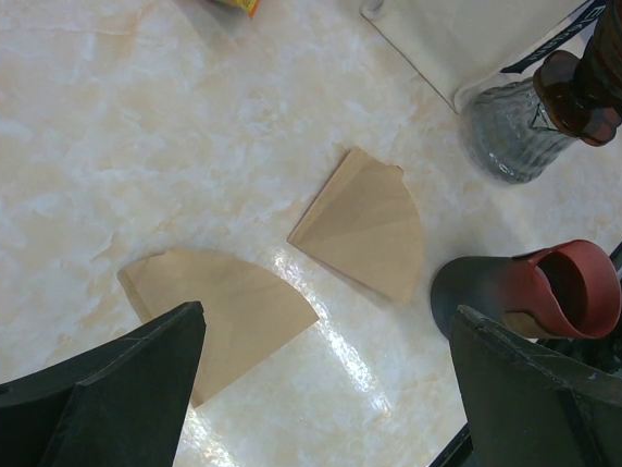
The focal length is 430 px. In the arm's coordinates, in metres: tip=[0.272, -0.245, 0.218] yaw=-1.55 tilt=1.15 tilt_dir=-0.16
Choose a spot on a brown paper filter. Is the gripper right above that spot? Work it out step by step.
Brown paper filter: at (256, 310)
Where the gripper would land: (234, 344)
Error right in the image ≈ 0.015 m
Error up in the image ≈ 0.025 m
Image right, in the arm's axes = (cos(yaw), sin(yaw)) = (cos(-1.55), sin(-1.55)) = (0.021, -1.000)
Image up, in the arm's axes = (-sin(yaw), cos(yaw)) = (1.000, 0.021)
Move = error right × image right + error up × image up = 0.015 × (0.021, -1.000) + 0.025 × (1.000, 0.021) = (0.025, -0.014) m
New position = tip + move = (0.272, -0.245) + (0.025, -0.014) = (0.297, -0.259) m
Distance to move = √(0.025² + (-0.014)²) = 0.029 m
Lined up (within 0.02 m)? 0.029 ≥ 0.02, so no
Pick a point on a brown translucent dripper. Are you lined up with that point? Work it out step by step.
Brown translucent dripper: at (584, 93)
Where the gripper would land: (234, 344)
Error right in the image ≈ 0.259 m
Error up in the image ≈ 0.205 m
Image right, in the arm's axes = (cos(yaw), sin(yaw)) = (cos(-1.55), sin(-1.55)) = (0.021, -1.000)
Image up, in the arm's axes = (-sin(yaw), cos(yaw)) = (1.000, 0.021)
Move = error right × image right + error up × image up = 0.259 × (0.021, -1.000) + 0.205 × (1.000, 0.021) = (0.210, -0.255) m
New position = tip + move = (0.272, -0.245) + (0.210, -0.255) = (0.482, -0.500) m
Distance to move = √(0.210² + (-0.255)²) = 0.330 m
Lined up (within 0.02 m)? 0.330 ≥ 0.02, so no
